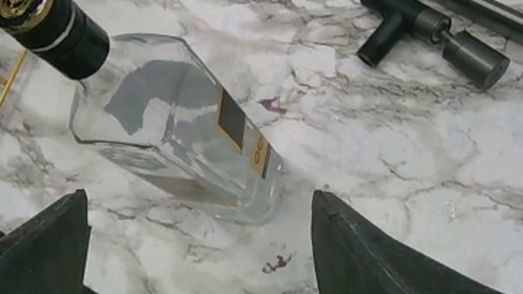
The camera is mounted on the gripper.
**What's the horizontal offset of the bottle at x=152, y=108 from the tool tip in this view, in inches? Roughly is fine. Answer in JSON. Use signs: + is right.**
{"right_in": -1}

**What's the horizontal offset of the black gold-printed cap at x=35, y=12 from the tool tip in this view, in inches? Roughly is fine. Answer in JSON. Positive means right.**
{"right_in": -3}

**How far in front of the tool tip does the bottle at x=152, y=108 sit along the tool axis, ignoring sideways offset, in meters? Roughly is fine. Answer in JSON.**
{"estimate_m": 0.12}

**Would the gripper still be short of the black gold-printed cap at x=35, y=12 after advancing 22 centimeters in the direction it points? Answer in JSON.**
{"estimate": false}

